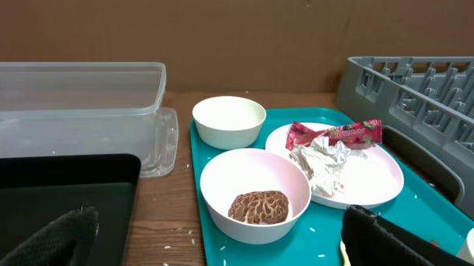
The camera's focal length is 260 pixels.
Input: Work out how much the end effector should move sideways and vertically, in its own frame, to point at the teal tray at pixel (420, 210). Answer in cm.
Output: right 24.4 cm, down 16.1 cm
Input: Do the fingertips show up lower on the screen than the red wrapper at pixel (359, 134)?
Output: yes
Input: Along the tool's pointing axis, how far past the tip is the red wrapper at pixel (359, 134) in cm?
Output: 23.9 cm
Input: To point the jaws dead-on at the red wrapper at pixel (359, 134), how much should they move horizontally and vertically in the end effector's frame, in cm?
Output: right 19.1 cm, down 9.6 cm
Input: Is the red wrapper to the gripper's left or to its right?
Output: right
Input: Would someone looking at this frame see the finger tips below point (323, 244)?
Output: no
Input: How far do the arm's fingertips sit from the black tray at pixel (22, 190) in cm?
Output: 33.6 cm
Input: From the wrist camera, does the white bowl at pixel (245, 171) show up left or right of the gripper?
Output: right
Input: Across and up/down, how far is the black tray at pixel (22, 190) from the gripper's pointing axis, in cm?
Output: left 24.7 cm, down 14.3 cm
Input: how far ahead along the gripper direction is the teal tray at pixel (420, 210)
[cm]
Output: 16.3 cm
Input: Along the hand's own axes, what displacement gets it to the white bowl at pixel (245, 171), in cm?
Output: right 3.1 cm, down 12.1 cm, forward 19.0 cm
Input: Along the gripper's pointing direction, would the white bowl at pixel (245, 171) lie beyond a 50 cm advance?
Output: no
